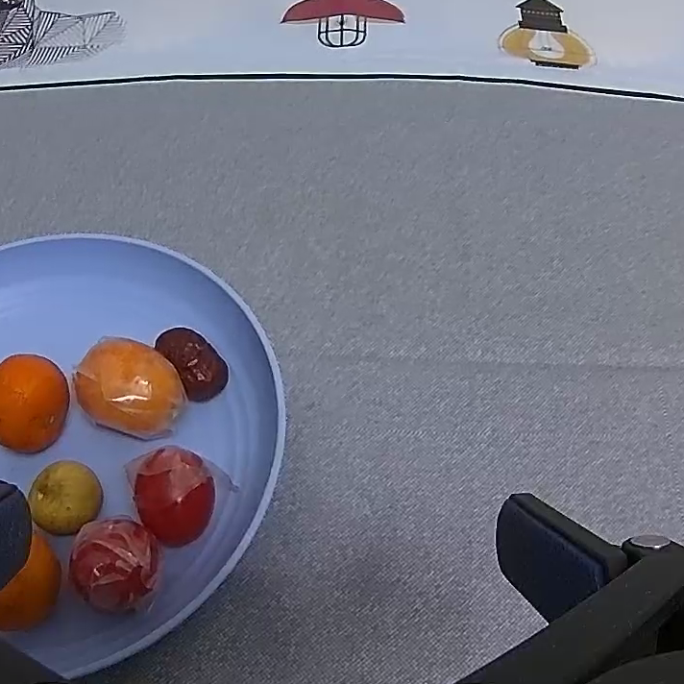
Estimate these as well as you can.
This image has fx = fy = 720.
When the orange fruit near 22,404 is spotted before the red fruit near 172,482 during a straight side-to-side glance across the photo, toward which side, right or left, is the glance moving? Answer: right
Which way should I slide the crop box to centre the red fruit near 172,482, right or left? Answer: left
